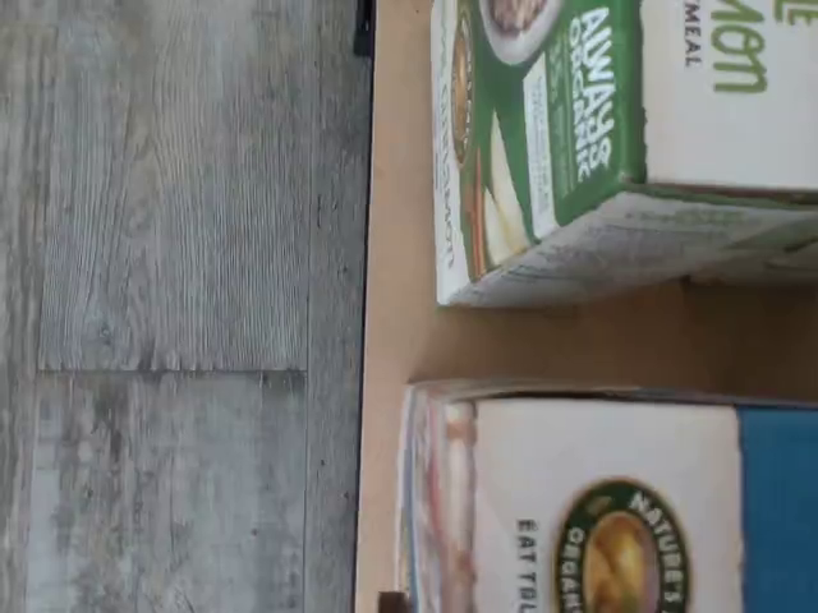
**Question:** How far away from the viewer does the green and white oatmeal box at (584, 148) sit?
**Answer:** Around 14.2 centimetres

